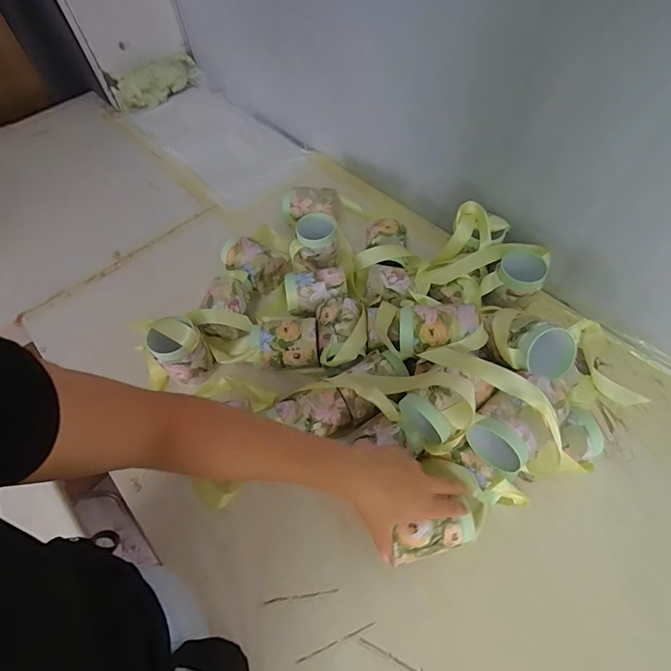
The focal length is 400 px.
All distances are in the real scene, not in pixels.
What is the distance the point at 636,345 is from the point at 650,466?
0.181 m

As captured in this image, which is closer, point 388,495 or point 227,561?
point 388,495

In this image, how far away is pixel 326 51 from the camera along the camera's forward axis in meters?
0.986

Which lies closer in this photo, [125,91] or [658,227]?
[658,227]

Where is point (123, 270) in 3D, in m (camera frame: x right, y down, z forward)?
(-0.410, -0.125, 0.771)

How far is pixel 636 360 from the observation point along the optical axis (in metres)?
0.600

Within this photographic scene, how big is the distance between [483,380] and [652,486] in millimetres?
285

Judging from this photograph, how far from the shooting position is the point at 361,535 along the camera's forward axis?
1.607 ft

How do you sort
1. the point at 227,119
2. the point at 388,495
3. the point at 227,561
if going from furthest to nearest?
the point at 227,119
the point at 227,561
the point at 388,495

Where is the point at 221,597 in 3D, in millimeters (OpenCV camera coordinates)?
(-133, 306, 467)

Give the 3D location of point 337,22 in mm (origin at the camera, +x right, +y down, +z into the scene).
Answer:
(4, -692, 882)

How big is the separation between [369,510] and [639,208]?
0.524 metres

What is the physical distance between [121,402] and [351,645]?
0.368 meters

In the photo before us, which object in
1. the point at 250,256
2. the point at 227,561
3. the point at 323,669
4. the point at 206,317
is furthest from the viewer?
the point at 250,256

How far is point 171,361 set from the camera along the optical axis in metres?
0.555

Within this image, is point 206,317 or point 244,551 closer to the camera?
point 244,551

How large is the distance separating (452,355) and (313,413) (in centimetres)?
18.9

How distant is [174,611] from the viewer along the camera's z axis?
1.262ft

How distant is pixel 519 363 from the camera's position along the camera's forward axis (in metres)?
0.475

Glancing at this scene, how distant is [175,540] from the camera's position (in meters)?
0.495

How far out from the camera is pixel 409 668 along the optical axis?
0.427 meters

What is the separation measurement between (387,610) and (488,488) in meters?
0.179

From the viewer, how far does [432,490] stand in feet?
1.329
